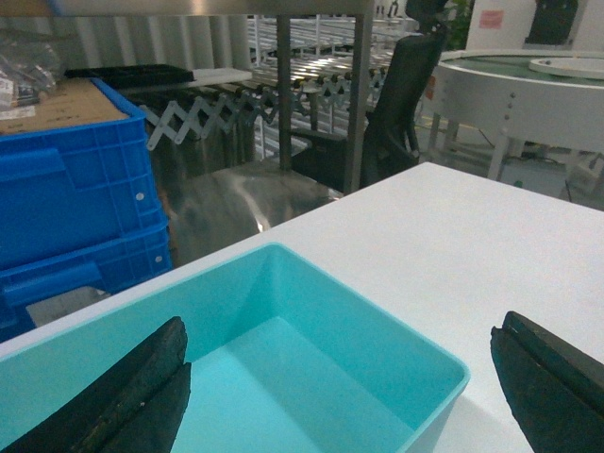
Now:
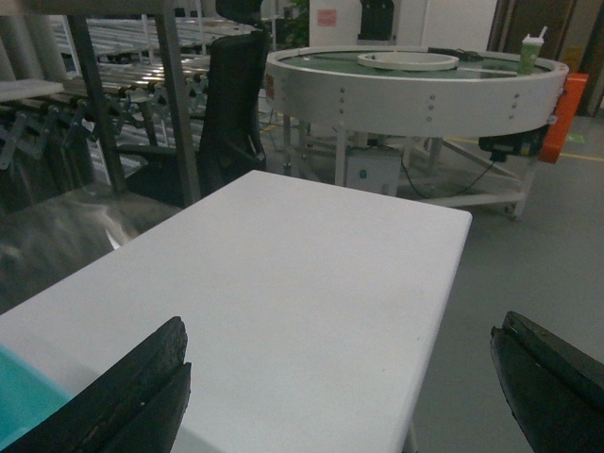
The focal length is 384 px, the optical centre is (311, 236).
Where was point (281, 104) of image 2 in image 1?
[440, 105]
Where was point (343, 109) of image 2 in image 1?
[510, 115]
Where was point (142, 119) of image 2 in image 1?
[308, 108]
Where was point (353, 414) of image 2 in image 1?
hidden
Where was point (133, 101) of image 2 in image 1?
[305, 91]
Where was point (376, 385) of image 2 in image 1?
hidden
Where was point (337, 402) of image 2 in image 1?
hidden
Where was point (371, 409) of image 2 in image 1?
hidden
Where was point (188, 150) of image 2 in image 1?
[358, 136]
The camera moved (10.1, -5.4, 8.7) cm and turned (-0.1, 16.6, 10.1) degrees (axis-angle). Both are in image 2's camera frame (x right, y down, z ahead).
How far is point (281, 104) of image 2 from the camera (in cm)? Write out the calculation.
Same point in image 1: (440, 105)
Lens distortion: small
Without the rotation = (440, 105) rotated by (0.1, -16.6, -10.1) degrees = (301, 100)
Parallax in x = 301 - 281 = 20 px
Pixels from centre = 301 - 311 = -10 px
Depth = (focal length * move right - pixels from centre * move ahead) / parallax = (384 * 10.1 - (-10) * 8.7) / 20 = (3878.4 - (-87)) / 20 = 3965.4 / 20 = 198.3 cm
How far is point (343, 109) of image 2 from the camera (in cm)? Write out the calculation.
Same point in image 1: (510, 115)
Lens distortion: small
Without the rotation = (510, 115) rotated by (0.1, -16.6, -10.1) degrees = (363, 104)
Parallax in x = 363 - 343 = 20 px
Pixels from centre = 363 - 311 = 52 px
Depth = (focal length * move right - pixels from centre * move ahead) / parallax = (384 * 10.1 - 52 * 8.7) / 20 = (3878.4 - 452.4) / 20 = 3426 / 20 = 171.3 cm
